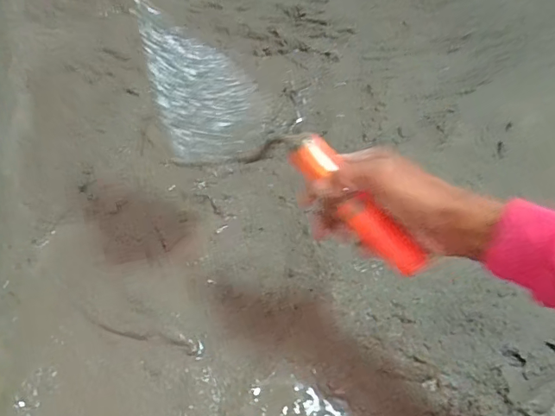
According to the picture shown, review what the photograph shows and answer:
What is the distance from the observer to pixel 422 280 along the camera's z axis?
552 millimetres

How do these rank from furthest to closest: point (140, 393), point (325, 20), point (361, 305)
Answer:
point (325, 20), point (361, 305), point (140, 393)

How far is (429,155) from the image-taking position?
700 millimetres

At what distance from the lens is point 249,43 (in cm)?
78.1

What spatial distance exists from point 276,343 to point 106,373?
0.170 meters

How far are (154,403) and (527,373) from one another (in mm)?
385

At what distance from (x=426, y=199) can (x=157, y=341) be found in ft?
1.013

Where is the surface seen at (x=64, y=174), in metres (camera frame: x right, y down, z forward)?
(-0.271, -0.042, 0.612)

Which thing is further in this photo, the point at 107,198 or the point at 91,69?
the point at 91,69

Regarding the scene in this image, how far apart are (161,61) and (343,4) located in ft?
2.380

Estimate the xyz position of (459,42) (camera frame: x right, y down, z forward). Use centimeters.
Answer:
(35.5, -32.2, 94.4)

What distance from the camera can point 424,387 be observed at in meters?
0.482

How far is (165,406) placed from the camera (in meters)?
0.460

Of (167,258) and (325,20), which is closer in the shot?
(167,258)

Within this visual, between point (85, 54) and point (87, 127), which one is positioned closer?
point (87, 127)

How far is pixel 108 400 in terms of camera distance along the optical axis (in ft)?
1.507

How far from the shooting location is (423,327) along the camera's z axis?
50.9cm

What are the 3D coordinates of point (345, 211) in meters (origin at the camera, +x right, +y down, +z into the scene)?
(0.054, 0.003, 0.381)

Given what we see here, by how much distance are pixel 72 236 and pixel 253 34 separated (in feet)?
1.445

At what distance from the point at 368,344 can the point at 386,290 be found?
6.8 centimetres

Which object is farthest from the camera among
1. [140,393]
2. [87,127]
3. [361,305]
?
[87,127]

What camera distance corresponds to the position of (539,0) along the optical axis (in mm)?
1120

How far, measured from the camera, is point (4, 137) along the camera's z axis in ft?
2.099
